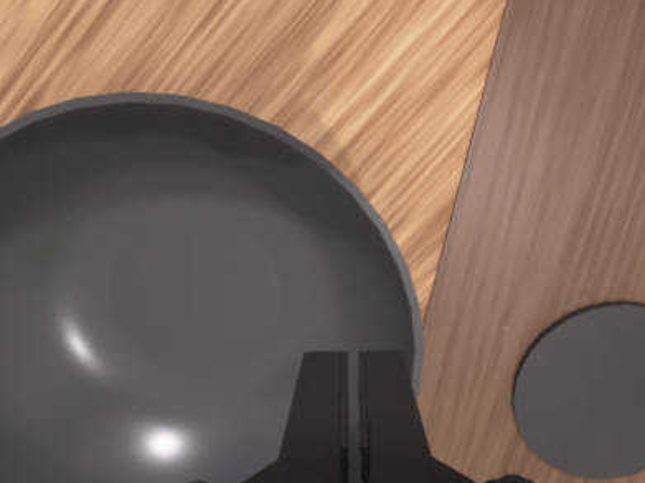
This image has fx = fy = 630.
Prompt: move needed by the fingertips to reach the coaster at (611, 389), gripper frame
Measure in centimeters. Round it. Answer in JSON. Positive means right and up and forward.
Response: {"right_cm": 11, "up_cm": -8, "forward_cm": 12}

Prompt: Is the bowl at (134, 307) positioned less than 10 cm from the arm's fingertips? Answer in JSON.
Response: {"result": false}

Prompt: Quick one: lateral offset from the jaws to the spot at (452, 282)? Measure in centimeters. Round it. Answer in JSON. Use signs: + is right.
Response: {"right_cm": 4}

